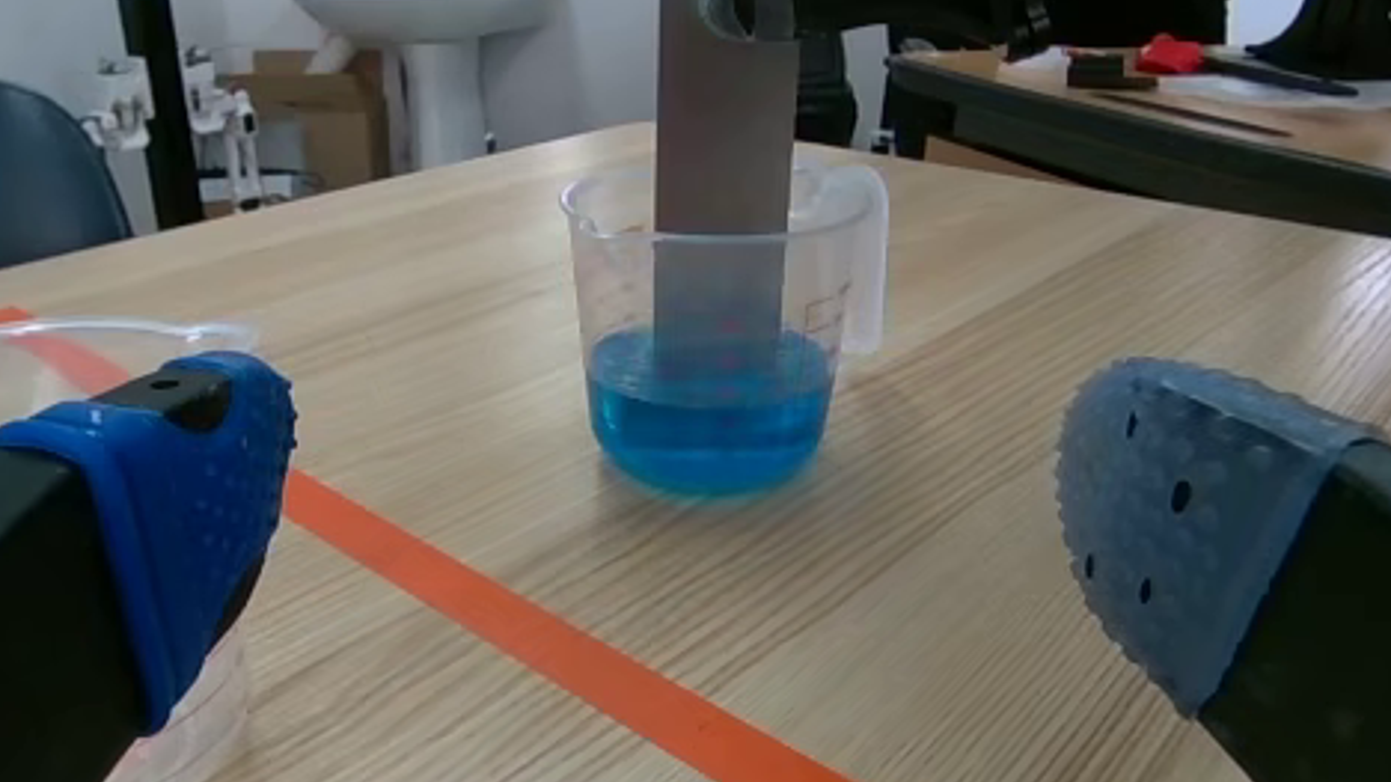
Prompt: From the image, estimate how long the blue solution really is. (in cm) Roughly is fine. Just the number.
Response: 7

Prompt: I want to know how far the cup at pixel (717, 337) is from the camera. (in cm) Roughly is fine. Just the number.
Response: 33

